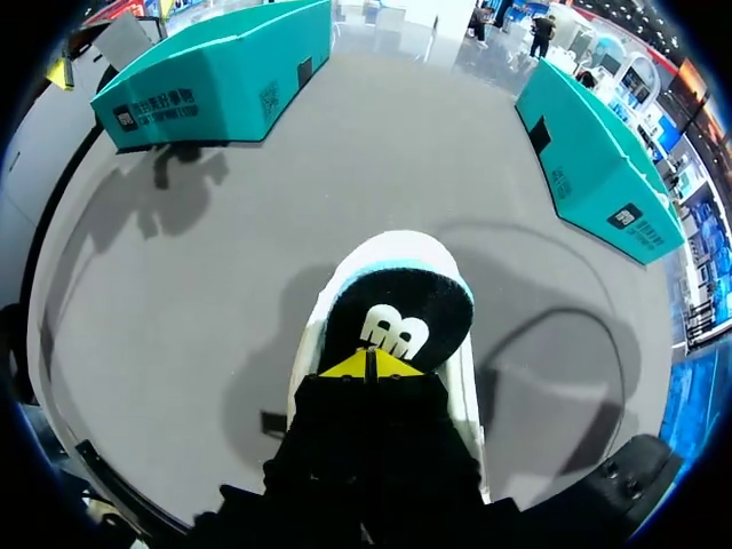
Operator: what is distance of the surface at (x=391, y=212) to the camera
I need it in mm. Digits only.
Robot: 225
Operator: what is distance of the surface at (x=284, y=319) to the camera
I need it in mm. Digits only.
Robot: 179
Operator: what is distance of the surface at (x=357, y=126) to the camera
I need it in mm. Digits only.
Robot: 268
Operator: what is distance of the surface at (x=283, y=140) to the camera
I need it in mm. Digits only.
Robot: 248
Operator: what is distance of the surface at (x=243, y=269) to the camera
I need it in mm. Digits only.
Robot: 189
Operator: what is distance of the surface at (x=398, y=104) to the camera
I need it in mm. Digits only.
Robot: 298
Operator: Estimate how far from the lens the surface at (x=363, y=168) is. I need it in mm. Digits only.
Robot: 242
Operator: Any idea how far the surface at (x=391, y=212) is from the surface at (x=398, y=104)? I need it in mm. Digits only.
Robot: 198
